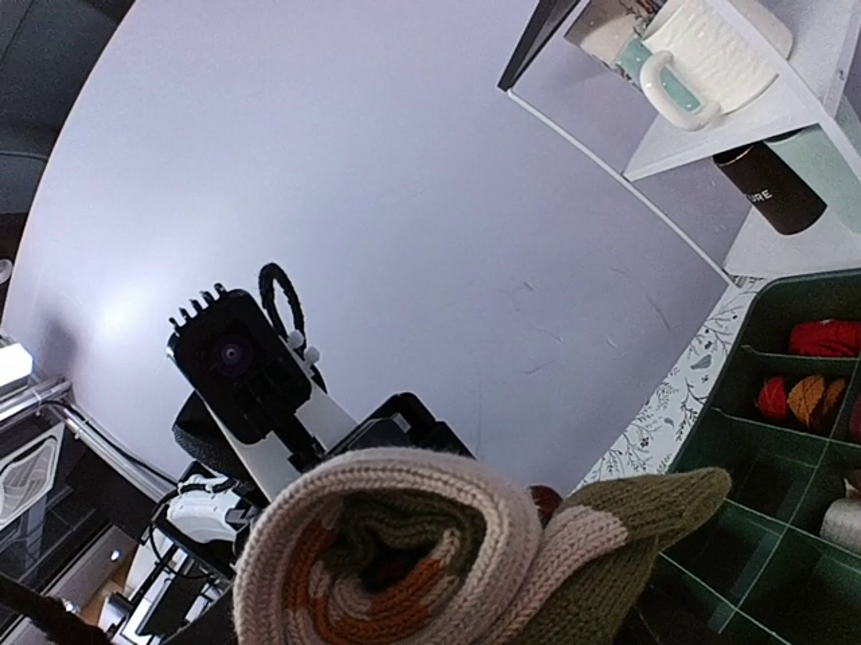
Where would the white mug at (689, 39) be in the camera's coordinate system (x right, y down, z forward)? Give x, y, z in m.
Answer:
0.178, -0.195, 0.243
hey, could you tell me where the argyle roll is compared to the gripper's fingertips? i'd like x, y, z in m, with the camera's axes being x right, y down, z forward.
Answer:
-0.008, -0.017, -0.026
